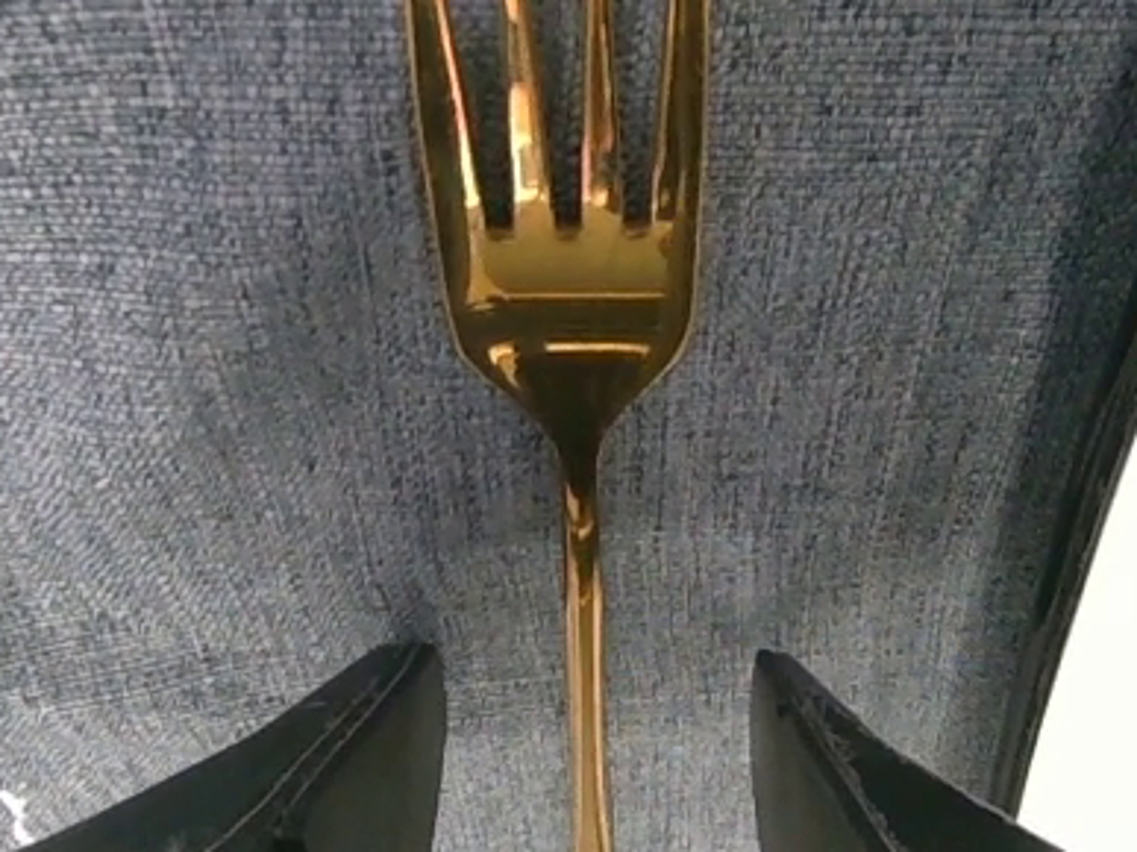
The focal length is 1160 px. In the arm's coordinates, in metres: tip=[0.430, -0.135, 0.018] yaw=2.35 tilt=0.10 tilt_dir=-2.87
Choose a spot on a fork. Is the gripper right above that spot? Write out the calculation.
Fork: at (562, 268)
Spot straight below the gripper: (591, 664)
Offset right in the picture ≈ -0.002 m
Offset up in the picture ≈ 0.061 m
Picture right, in the arm's axes = (cos(yaw), sin(yaw)) = (cos(2.35), sin(2.35)) = (-0.703, 0.711)
Picture up, in the arm's axes = (-sin(yaw), cos(yaw)) = (-0.711, -0.703)
Move = offset right * picture right + offset up * picture up = -0.002 * (-0.703, 0.711) + 0.061 * (-0.711, -0.703) = (-0.042, -0.044) m
New position = tip + move = (0.430, -0.135) + (-0.042, -0.044) = (0.388, -0.179) m
Length of the move = sqrt((-0.042)^2 + (-0.044)^2) = 0.061 m
Lined up (within 0.02 m)? 0.061 >= 0.02, so no
